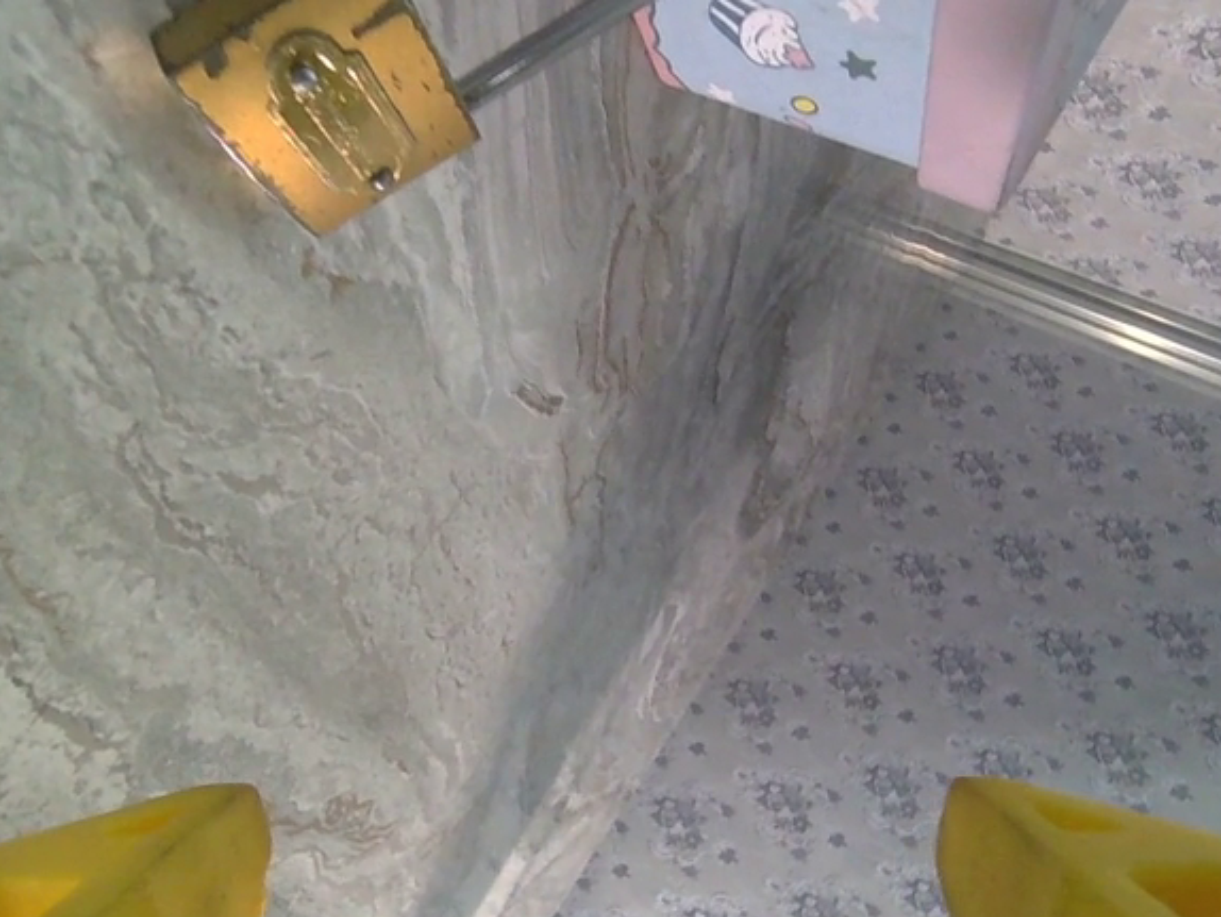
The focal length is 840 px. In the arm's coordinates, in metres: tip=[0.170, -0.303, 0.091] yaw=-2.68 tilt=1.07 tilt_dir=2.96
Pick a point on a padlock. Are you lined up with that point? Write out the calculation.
Padlock: pixel (332, 96)
Where the gripper would land if it went straight down: (144, 498)
Offset right in the image ≈ 0.038 m
Offset up in the image ≈ 0.046 m
Image right, in the arm's axes = (cos(yaw), sin(yaw)) = (cos(-2.68), sin(-2.68)) = (-0.895, -0.445)
Image up, in the arm's axes = (-sin(yaw), cos(yaw)) = (0.445, -0.895)
Move = offset right × image right + offset up × image up = 0.038 × (-0.895, -0.445) + 0.046 × (0.445, -0.895) = (-0.014, -0.058) m
New position = tip + move = (0.170, -0.303) + (-0.014, -0.058) = (0.156, -0.361) m
Length of the move = √((-0.014)² + (-0.058)²) = 0.060 m
Lined up (within 0.02 m)? 0.060 ≥ 0.02, so no
